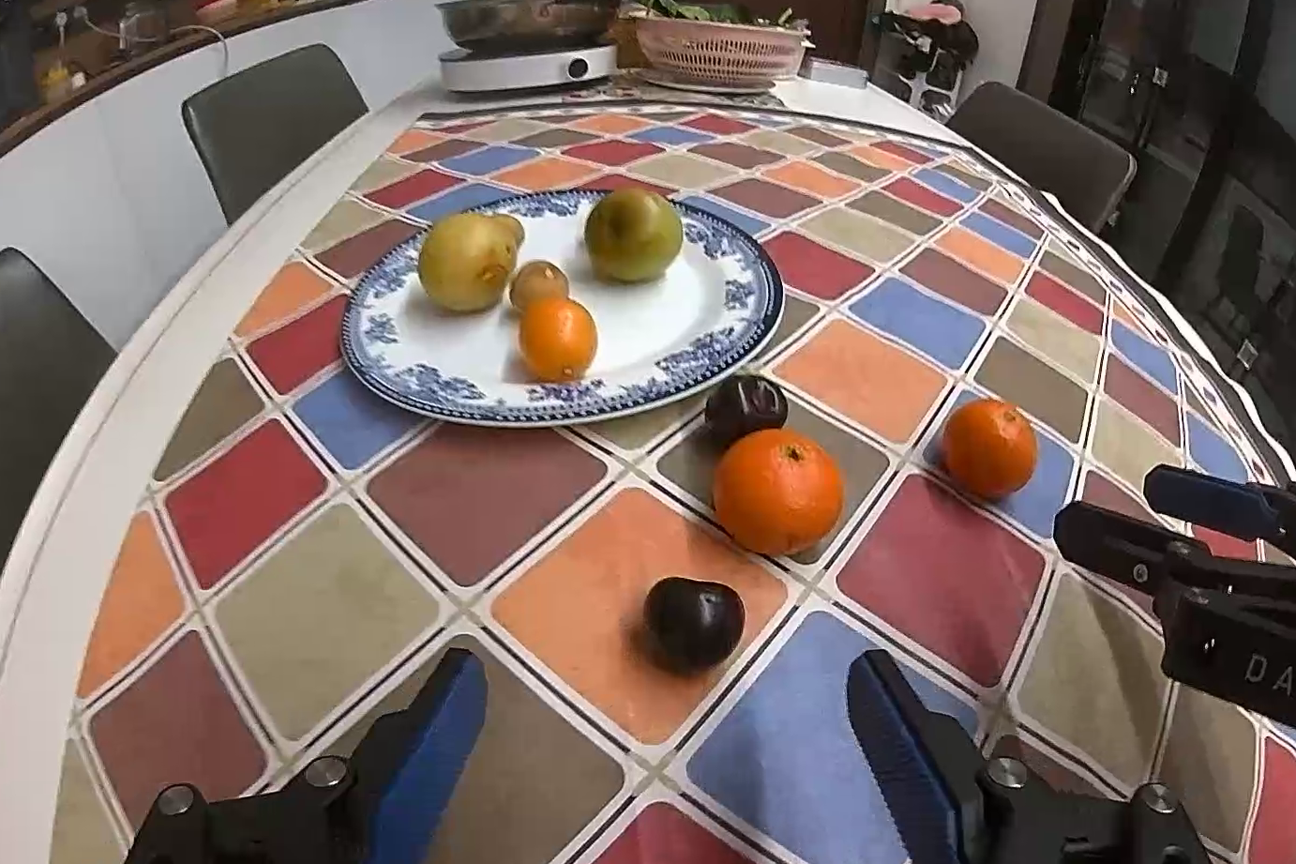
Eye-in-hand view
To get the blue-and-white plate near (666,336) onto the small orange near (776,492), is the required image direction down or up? down
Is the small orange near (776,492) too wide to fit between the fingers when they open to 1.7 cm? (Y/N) Y.
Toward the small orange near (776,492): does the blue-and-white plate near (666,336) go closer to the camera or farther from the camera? closer
